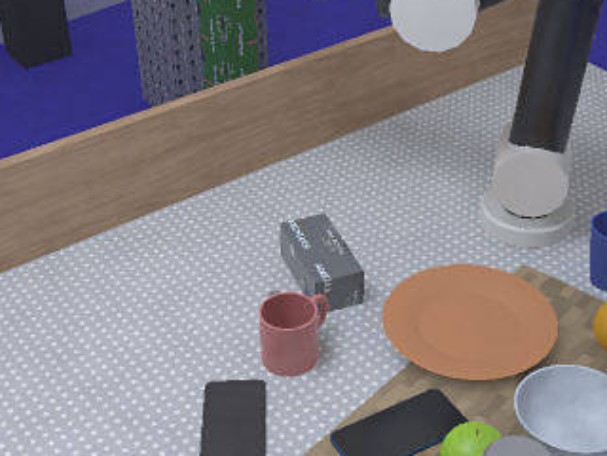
**Question:** Does the phone @ (397, 432) or the spot at pixel (403, 65) sit farther from the camera?
**Answer:** the spot at pixel (403, 65)

**Question:** So which is further, the mug @ (291, 344) or the spot at pixel (463, 164)?
**Answer:** the spot at pixel (463, 164)

**Question:** need distance the mug @ (291, 344) to the spot at pixel (556, 403)
I need it in m. No need to be exact.
**Answer:** approx. 0.3 metres

**Question:** From the camera, how far is the spot at pixel (571, 331)? I need it in m. No need to be exact.
**Answer:** approx. 1.4 metres

**Question:** depth of the spot at pixel (346, 430)
I need it in m. No need to be exact.
**Answer:** approx. 1.3 metres

